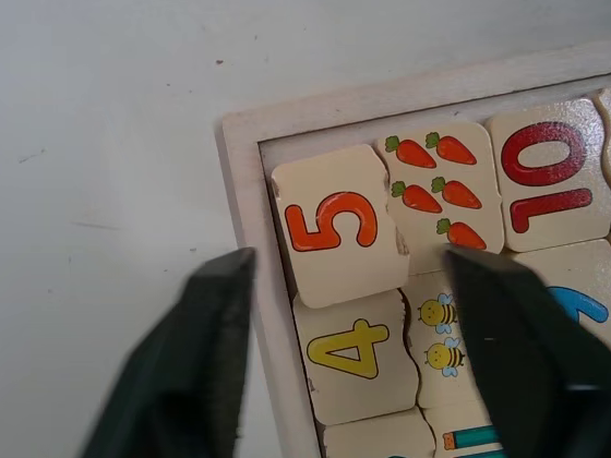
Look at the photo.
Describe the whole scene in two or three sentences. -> A wooden tray holding a number-matching puzzle sits on a pale surface, with the dark, blurry fingers of a gripper reaching in from the bottom. The tile with a red 5 sits crookedly in the corner of the tray, next to a tile showing five carrots. Other tiles show a yellow 4, bees, a red 10 and parts of blue and teal designs.
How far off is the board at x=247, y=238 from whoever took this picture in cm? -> The board at x=247, y=238 has a depth from the camera of 11.3 cm.
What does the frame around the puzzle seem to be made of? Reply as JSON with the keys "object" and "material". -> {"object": "puzzle frame", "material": "wood"}
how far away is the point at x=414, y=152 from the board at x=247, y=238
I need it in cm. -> Between the board at x=247, y=238 and the point at x=414, y=152, the distance is 4.8 cm.
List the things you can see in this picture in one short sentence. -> I can see a wooden tray, puzzle tiles with numbers and pictures, a pale surface and two dark gripper fingers.
